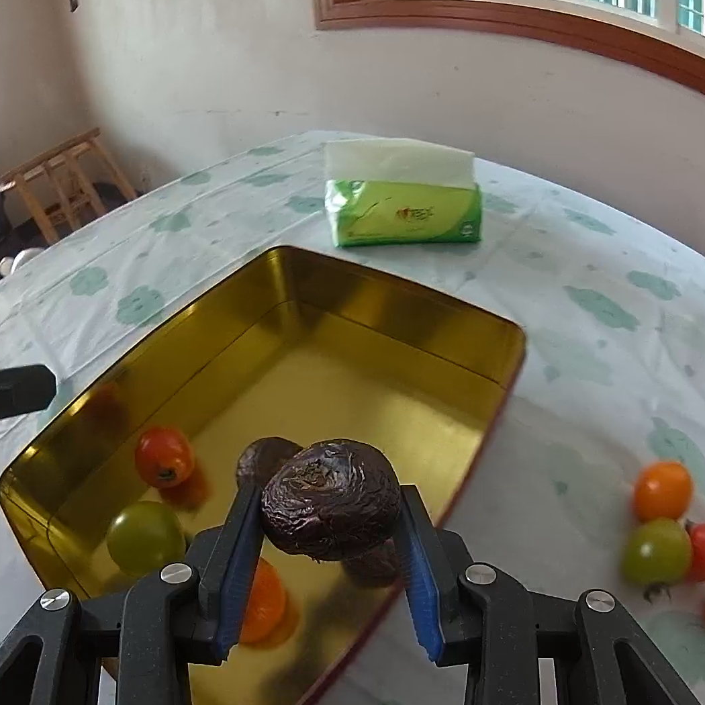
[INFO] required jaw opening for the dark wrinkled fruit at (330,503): 1.5in
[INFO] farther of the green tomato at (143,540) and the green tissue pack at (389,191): the green tissue pack
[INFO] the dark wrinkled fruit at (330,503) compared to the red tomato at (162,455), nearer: the dark wrinkled fruit
